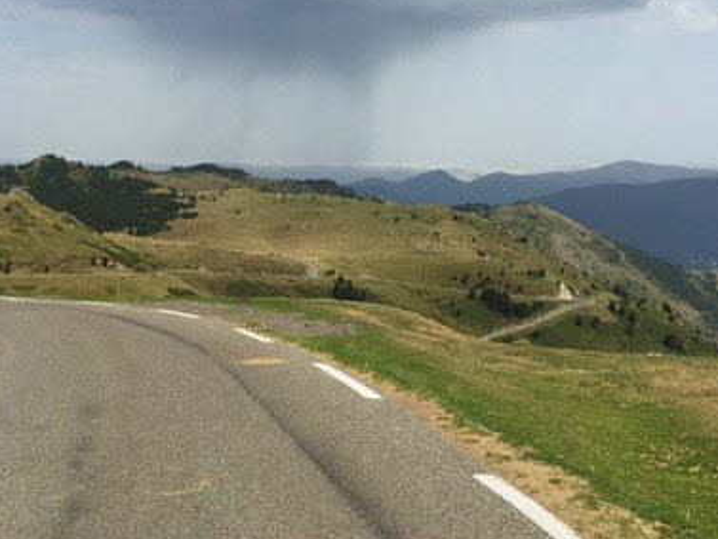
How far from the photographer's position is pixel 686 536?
22.8 feet

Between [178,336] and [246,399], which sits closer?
[246,399]

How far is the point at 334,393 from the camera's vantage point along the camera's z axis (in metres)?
11.8

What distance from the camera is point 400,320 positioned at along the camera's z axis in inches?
1178

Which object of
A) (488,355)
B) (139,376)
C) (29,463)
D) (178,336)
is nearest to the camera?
(29,463)

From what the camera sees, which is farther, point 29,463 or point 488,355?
point 488,355

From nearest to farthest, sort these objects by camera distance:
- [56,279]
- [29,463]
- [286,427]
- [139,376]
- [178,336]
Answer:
[29,463] < [286,427] < [139,376] < [178,336] < [56,279]

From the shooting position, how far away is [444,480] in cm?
788

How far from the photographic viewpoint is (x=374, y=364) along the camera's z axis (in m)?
14.8

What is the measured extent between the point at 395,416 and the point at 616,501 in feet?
11.2

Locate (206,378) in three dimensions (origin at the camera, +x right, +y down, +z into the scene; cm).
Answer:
(-258, 184, 1309)

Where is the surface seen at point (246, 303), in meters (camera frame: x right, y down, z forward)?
(-4.23, 1.29, 29.19)

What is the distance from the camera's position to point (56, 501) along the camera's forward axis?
7033 mm

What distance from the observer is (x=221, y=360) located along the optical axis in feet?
48.6

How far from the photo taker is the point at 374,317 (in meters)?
29.1

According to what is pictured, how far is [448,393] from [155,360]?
18.4 ft

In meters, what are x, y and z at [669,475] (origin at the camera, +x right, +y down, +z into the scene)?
(3.93, 2.64, 10.55)

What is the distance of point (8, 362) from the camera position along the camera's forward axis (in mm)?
14816

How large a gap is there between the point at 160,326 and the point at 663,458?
13.6 meters

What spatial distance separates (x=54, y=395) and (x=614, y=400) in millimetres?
10685

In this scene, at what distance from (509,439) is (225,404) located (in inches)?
154

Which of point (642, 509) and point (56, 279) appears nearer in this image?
point (642, 509)

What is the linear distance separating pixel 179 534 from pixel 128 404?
511 centimetres
